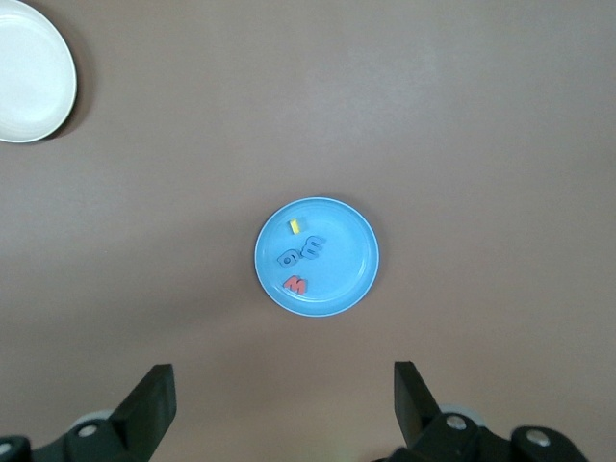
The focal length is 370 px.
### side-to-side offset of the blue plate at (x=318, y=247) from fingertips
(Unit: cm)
2.8 right

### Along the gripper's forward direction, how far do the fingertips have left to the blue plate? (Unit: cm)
44.7

